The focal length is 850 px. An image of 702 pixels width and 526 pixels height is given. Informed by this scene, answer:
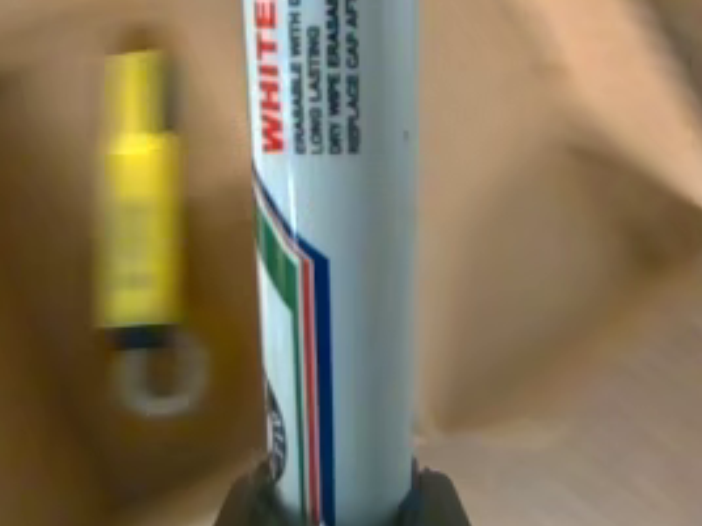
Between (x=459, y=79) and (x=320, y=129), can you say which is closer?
(x=320, y=129)

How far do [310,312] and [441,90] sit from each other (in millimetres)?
283

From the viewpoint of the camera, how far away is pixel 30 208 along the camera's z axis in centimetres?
35.7

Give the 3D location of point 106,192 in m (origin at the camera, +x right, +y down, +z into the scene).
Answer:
(-0.103, -0.030, 0.355)

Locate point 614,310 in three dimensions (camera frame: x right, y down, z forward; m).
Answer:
(0.105, 0.018, 0.342)

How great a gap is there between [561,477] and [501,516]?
29mm

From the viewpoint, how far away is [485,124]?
1.124ft

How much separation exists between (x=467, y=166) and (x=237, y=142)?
95 mm

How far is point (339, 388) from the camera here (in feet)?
0.24

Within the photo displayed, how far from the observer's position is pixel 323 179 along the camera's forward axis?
67mm

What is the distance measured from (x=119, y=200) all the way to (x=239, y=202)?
0.161ft

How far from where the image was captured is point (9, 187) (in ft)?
1.17

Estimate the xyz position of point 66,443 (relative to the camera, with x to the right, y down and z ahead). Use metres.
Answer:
(-0.113, 0.071, 0.341)

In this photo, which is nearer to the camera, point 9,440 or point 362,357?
point 362,357

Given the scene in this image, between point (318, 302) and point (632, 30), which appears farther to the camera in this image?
point (632, 30)

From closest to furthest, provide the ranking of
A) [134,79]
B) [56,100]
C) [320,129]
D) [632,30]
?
1. [320,129]
2. [632,30]
3. [134,79]
4. [56,100]

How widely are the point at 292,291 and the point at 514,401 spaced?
0.29 m

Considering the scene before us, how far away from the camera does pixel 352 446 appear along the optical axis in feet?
0.25

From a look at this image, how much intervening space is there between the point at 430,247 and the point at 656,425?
114mm

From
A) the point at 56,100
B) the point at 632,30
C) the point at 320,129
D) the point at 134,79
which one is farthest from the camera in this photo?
the point at 56,100

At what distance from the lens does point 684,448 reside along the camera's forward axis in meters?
0.34

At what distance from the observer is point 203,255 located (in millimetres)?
353

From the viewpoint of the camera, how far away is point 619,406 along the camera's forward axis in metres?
0.34
